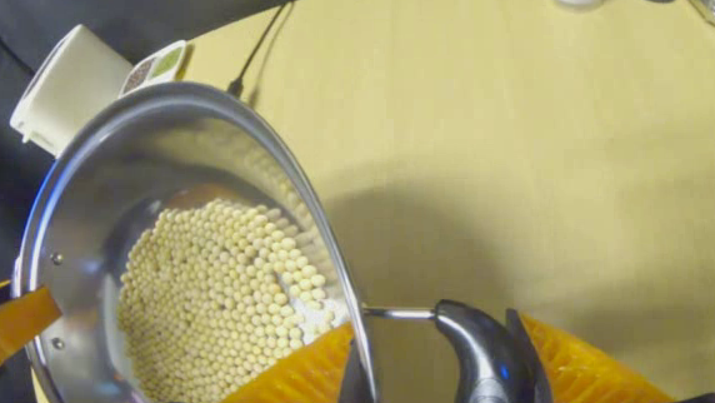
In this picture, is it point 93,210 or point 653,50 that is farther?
point 653,50

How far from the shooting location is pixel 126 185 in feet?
0.738

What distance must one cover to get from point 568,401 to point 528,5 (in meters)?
0.437

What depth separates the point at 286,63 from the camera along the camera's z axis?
47.6 cm

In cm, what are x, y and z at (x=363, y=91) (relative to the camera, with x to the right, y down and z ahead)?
(0.4, -12.7, 39.9)

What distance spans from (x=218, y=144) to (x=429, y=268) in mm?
182

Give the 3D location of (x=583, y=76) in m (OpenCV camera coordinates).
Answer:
(0.199, -0.125, 0.300)

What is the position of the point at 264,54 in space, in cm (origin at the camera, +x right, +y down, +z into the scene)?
(-13.5, -22.1, 50.7)

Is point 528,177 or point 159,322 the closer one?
point 159,322

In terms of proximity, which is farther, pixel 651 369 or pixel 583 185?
pixel 583 185

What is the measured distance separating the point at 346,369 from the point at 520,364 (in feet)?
0.162

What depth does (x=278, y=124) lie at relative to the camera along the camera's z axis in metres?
0.430

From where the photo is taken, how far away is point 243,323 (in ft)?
0.658

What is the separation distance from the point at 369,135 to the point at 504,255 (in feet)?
0.584

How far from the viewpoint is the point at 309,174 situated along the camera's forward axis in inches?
14.95

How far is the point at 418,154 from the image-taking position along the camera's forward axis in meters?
0.339

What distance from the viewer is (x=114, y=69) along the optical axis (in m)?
0.604

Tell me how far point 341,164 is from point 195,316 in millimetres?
209

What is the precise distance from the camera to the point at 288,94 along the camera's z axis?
446 mm

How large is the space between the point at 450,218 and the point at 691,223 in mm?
187

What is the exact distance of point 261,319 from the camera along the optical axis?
0.645ft
